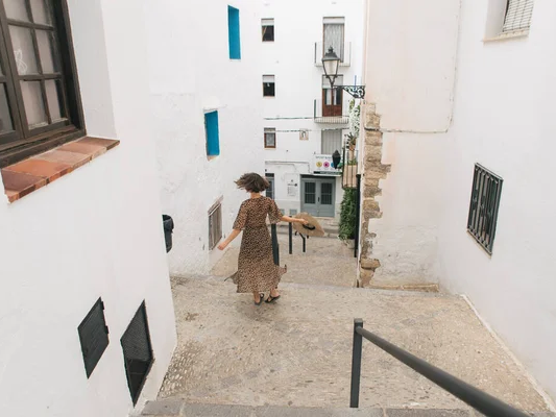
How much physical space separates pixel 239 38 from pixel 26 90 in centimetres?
888

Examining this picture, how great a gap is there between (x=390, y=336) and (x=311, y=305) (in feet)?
3.11

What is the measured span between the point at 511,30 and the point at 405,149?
2007mm

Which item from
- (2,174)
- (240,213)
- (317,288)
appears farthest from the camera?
(317,288)

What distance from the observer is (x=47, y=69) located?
2.19m

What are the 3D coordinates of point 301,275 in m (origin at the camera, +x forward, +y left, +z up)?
(8.29, -0.46, -1.29)

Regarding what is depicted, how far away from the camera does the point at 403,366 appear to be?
351 cm

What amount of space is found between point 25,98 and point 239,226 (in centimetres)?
237

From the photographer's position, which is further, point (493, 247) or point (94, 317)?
point (493, 247)

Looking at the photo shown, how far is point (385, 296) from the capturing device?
5.12 meters

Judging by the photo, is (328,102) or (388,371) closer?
(388,371)

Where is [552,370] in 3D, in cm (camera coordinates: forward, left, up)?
(307, -198, -117)

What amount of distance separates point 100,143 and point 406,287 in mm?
5343

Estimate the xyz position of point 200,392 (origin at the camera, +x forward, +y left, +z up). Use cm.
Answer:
(327, 58, -139)

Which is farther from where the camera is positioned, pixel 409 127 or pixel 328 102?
pixel 328 102

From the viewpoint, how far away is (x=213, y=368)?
3559mm

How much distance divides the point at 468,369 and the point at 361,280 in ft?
10.5

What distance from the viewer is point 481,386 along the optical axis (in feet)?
10.9

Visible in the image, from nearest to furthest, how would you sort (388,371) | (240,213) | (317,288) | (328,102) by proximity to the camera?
1. (388,371)
2. (240,213)
3. (317,288)
4. (328,102)

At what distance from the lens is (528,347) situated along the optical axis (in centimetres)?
343

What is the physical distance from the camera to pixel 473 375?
347 cm

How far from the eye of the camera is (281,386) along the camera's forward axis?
335cm

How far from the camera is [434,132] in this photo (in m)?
5.91
